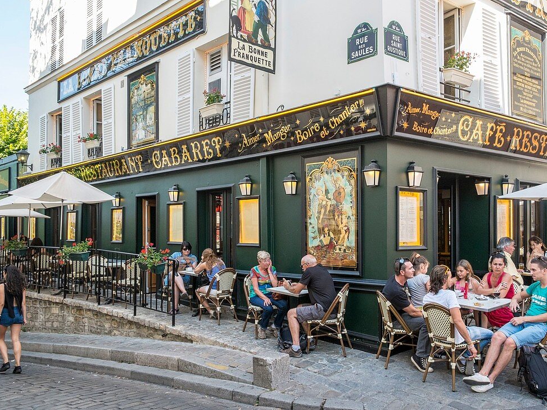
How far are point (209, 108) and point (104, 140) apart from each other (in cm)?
510

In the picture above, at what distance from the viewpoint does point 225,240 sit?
31.8 feet

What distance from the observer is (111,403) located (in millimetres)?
5157

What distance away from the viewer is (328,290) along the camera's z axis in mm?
6303

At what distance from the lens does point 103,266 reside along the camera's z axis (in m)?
9.19

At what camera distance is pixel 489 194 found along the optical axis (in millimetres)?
8198

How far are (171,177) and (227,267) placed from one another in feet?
9.60

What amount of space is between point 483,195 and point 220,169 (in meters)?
5.18

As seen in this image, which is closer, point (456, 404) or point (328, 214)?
point (456, 404)

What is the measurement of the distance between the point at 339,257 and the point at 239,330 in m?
2.10

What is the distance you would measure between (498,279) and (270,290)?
3.28 m

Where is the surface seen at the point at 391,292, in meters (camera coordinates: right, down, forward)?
(1.51, 1.13, 5.73)

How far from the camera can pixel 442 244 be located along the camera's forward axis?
9.05m

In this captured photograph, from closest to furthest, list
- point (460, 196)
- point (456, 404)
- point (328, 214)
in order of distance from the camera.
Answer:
1. point (456, 404)
2. point (328, 214)
3. point (460, 196)

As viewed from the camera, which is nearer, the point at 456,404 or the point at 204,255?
the point at 456,404

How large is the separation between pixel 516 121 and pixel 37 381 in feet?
29.2

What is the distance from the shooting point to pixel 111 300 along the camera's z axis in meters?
9.34

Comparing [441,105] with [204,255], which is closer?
[441,105]

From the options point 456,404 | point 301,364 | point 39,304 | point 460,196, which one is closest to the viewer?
point 456,404

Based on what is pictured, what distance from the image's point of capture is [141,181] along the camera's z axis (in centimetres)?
1195

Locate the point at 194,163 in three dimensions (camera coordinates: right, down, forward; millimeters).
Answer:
(-1737, -920, 9963)

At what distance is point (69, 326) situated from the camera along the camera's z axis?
31.7ft

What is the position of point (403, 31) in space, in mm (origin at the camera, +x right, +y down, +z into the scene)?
(1970, -2628, 6782)
